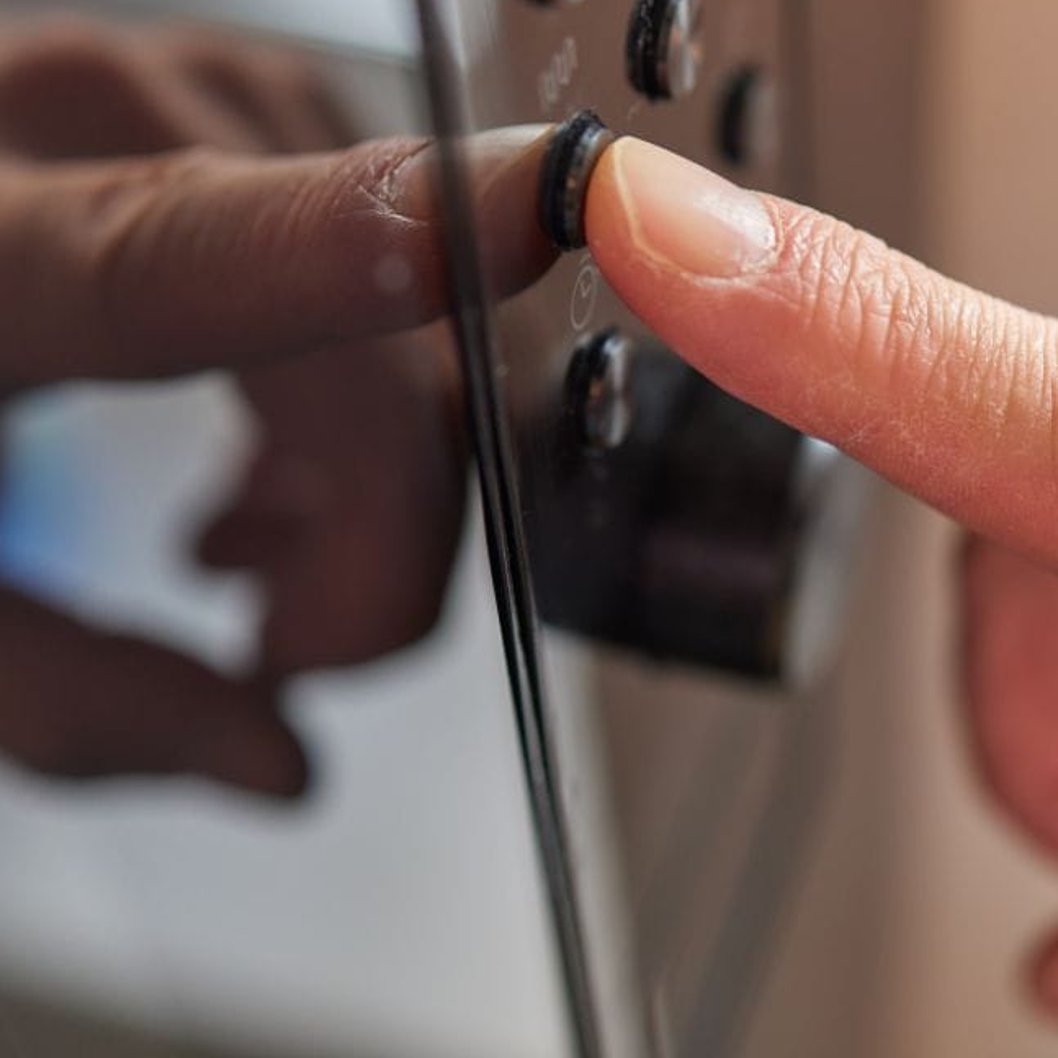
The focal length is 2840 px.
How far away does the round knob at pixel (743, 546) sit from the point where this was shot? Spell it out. Thirty centimetres.
